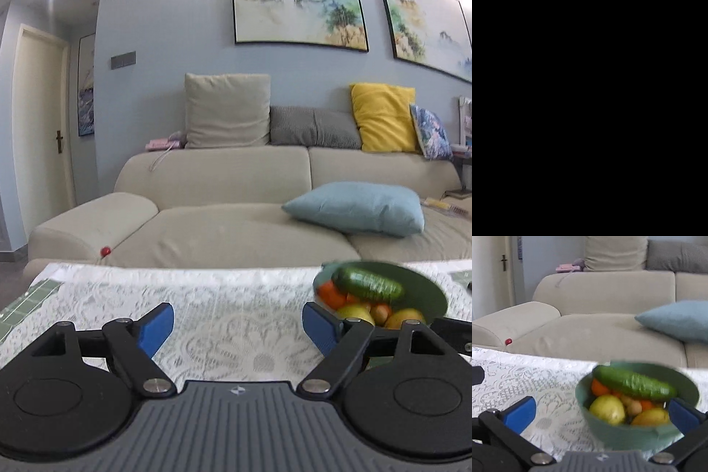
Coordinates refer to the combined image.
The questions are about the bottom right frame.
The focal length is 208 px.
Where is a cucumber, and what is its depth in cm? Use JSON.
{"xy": [634, 384], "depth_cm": 32.7}
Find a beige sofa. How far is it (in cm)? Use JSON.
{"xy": [606, 288], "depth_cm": 129.1}
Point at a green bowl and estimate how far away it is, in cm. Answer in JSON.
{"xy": [620, 435], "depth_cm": 24.7}
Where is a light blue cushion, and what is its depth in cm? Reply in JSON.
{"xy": [697, 322], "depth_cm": 67.6}
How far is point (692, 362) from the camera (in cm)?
63.3
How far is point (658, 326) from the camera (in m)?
0.789
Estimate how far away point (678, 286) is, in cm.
118.4
